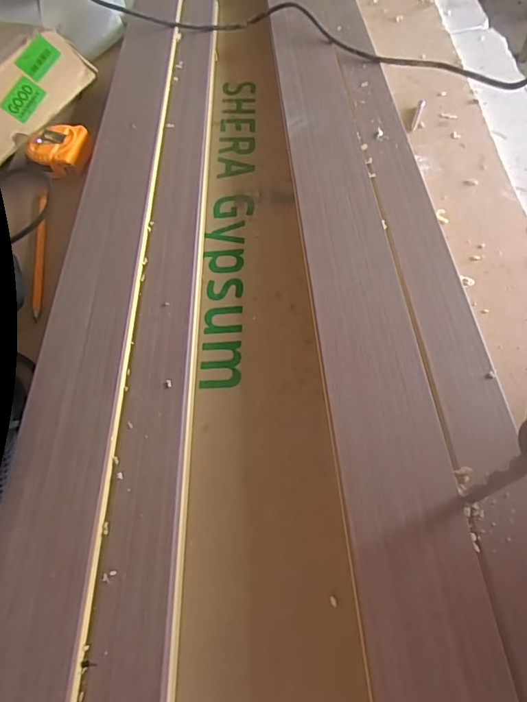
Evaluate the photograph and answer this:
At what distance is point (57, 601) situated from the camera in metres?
0.283

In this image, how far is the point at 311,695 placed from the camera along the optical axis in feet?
0.909

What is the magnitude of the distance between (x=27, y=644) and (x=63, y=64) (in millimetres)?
607

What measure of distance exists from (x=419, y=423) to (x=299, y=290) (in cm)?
16.9

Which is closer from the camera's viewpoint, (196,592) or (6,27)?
(196,592)

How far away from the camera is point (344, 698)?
0.902 feet

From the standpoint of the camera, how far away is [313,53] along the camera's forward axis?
1.875 ft

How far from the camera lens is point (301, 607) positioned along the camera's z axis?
299 mm

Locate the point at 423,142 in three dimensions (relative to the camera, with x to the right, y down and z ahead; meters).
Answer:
(0.172, -0.223, 0.513)

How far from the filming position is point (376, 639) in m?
0.255

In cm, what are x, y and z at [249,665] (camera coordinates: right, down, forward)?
(-0.8, 18.8, 28.5)

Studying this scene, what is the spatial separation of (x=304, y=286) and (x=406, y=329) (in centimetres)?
11.2

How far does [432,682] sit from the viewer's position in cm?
24.1

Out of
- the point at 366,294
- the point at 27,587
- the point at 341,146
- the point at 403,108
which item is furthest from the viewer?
the point at 403,108

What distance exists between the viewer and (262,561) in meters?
0.314

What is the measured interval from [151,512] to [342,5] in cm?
68.5

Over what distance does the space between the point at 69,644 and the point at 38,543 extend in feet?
0.204

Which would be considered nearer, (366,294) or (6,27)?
(366,294)

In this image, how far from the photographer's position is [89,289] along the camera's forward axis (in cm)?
41.2

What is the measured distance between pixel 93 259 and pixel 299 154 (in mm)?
224

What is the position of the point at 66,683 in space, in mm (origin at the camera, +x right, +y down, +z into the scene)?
(-109, 185, 266)

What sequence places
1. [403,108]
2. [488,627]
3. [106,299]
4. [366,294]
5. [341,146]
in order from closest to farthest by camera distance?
[488,627] < [366,294] < [106,299] < [341,146] < [403,108]
